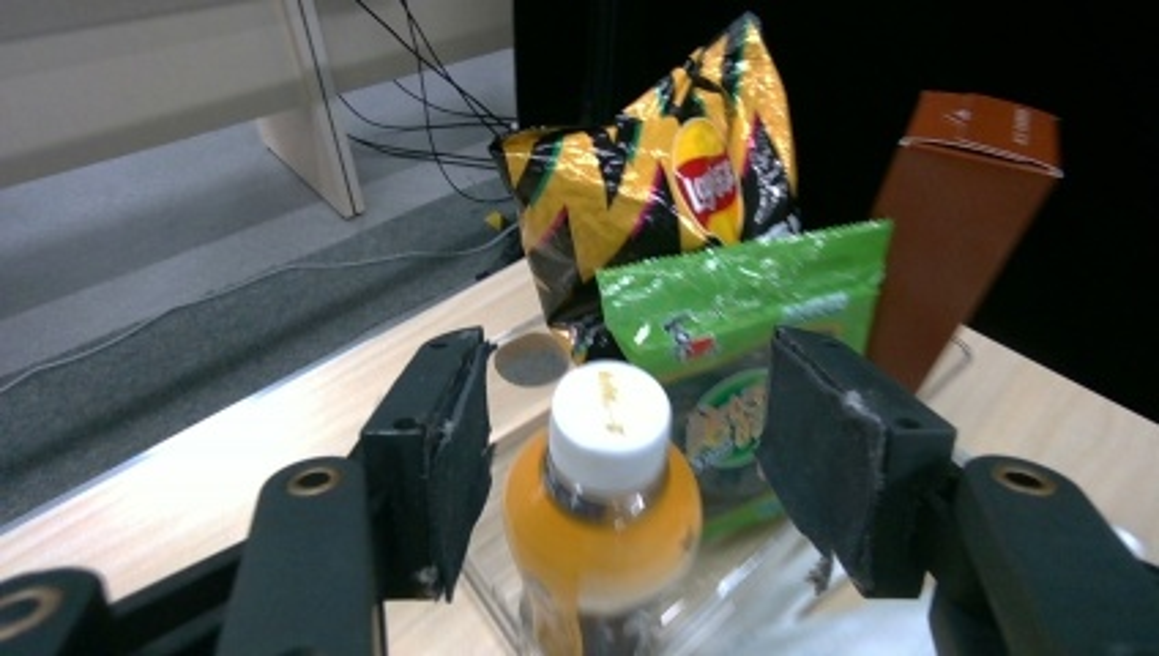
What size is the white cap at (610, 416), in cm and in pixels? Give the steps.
Actual span ≈ 3.3 cm
Endpoints: (610, 362), (610, 493)
Span in pixels = 493 - 362 = 131 px
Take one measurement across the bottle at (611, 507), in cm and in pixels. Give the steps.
Actual span ≈ 5.6 cm
Endpoints: (504, 512), (698, 503)
Span in pixels = sqrt((698 - 504)^2 + (512 - 503)^2) = 194 px
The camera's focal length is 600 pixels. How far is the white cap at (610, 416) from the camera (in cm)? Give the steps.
Distance from the camera = focal length * actual span / span in pixels = 600 * 3.3 / 131 = 15.1 cm
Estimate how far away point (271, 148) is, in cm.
183.5
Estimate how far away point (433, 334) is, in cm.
40.8
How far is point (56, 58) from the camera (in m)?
1.024
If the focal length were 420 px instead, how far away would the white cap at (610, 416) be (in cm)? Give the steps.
Distance from the camera = focal length * actual span / span in pixels = 420 * 3.3 / 131 = 10.6 cm
